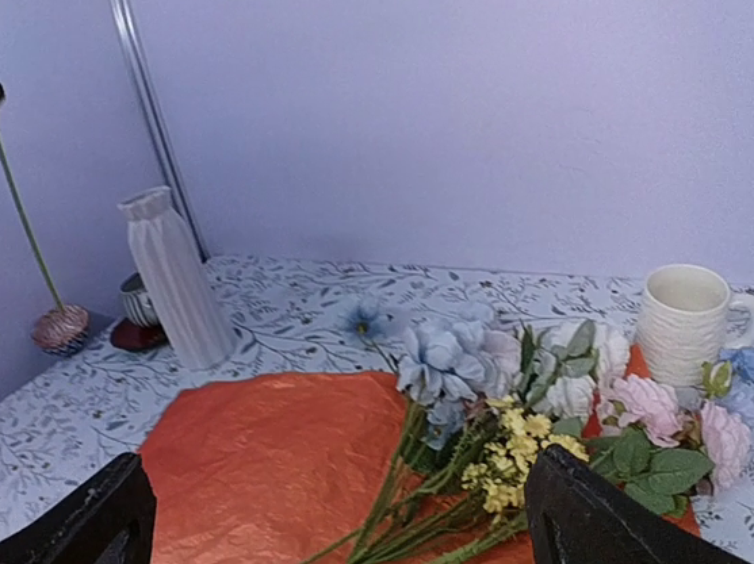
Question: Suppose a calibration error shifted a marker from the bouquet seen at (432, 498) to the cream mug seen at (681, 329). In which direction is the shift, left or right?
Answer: right

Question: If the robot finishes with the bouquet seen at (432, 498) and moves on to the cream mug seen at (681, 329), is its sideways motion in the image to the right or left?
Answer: right

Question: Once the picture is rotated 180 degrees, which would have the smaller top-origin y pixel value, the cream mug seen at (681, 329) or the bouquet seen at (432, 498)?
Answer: the bouquet

